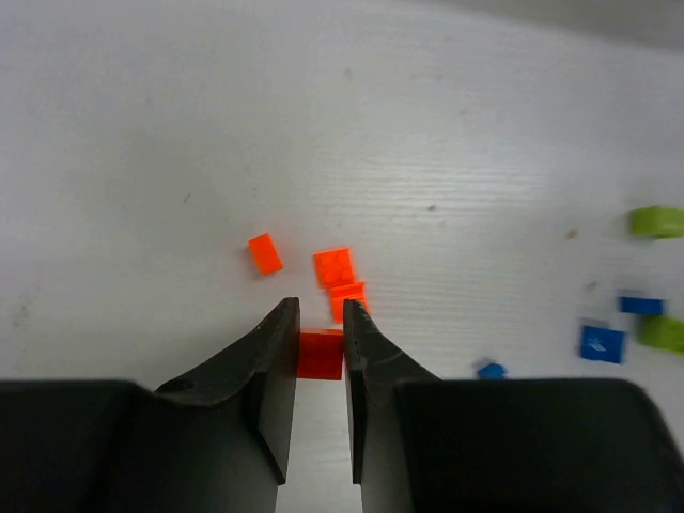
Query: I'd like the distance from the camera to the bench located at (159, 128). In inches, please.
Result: 7.2
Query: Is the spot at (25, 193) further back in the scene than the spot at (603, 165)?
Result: nope
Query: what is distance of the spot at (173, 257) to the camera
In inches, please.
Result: 7.1
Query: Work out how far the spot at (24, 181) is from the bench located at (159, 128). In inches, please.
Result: 2.4
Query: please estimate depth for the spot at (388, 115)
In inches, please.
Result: 7.6
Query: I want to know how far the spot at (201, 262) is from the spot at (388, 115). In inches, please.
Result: 4.2
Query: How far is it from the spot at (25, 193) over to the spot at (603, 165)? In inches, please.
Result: 10.4
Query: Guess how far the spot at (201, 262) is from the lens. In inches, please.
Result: 7.2
